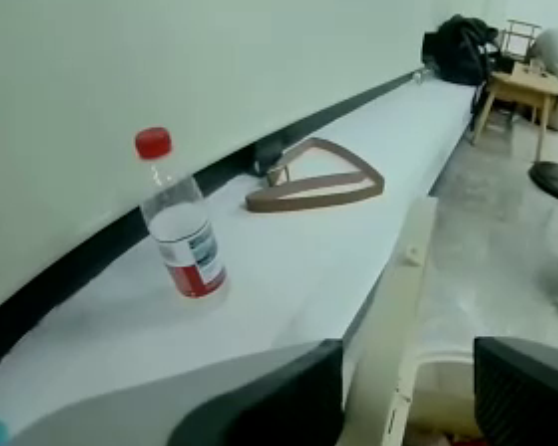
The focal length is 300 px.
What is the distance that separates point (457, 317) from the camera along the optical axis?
2.347 feet

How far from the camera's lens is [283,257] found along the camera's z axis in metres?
0.460

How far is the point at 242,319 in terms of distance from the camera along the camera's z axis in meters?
0.389

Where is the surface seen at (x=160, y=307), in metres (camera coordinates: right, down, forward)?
(-0.161, 0.111, 0.418)

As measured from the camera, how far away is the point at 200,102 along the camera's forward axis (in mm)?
410

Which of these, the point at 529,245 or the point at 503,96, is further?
the point at 503,96

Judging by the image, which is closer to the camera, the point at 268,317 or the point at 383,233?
the point at 268,317

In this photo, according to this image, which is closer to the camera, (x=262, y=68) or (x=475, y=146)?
(x=262, y=68)

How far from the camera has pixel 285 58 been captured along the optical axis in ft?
1.611

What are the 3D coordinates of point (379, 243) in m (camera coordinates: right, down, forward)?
(0.155, 0.035, 0.457)

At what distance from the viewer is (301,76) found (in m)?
0.538

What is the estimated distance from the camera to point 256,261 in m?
0.462

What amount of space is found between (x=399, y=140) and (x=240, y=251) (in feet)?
1.706

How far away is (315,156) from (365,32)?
1.106 feet

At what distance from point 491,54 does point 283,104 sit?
1.369 meters

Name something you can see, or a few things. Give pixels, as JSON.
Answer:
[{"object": "upright lid", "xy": [383, 327]}]

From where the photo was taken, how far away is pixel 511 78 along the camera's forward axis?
1.167 m

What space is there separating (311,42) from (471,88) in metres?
1.141
